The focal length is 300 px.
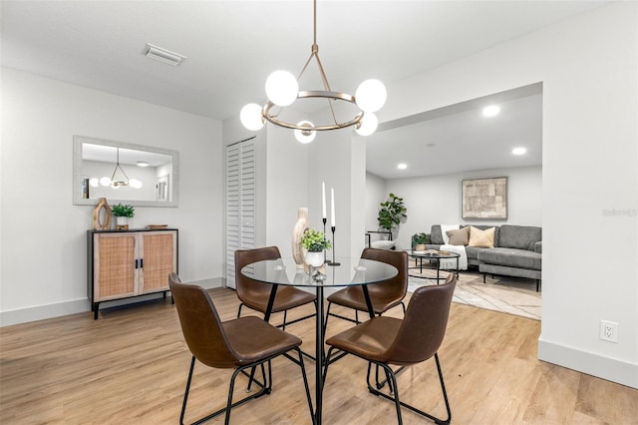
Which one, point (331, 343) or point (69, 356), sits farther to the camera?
point (69, 356)

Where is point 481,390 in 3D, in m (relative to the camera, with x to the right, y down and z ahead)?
(1.01, 1.10, 1.89)

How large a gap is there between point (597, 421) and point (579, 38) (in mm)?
2423

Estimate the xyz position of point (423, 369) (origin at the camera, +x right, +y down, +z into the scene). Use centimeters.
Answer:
(74, 111, 215)

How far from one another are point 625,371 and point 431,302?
1784mm

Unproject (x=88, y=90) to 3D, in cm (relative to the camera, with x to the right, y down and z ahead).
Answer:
(-264, -140, 348)

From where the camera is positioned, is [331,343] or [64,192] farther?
[64,192]

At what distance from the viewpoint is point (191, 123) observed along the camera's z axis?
14.2 feet

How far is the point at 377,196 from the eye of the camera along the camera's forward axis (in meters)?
8.41

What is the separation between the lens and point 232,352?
4.20ft

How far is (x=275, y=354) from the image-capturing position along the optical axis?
1433 millimetres

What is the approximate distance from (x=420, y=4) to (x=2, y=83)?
392 cm

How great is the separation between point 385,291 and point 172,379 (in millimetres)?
1592

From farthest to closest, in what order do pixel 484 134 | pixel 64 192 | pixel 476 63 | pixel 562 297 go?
1. pixel 484 134
2. pixel 64 192
3. pixel 476 63
4. pixel 562 297

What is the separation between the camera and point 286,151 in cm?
399

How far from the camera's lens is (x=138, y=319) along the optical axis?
319 cm

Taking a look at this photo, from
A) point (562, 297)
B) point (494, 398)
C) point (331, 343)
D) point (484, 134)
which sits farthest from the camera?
point (484, 134)

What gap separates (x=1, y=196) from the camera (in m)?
3.00

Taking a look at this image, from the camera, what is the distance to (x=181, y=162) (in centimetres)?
424

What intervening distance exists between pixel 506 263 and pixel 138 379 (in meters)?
5.12

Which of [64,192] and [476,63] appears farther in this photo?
[64,192]

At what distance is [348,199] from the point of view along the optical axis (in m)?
3.70

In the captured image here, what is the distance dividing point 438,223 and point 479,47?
217 inches
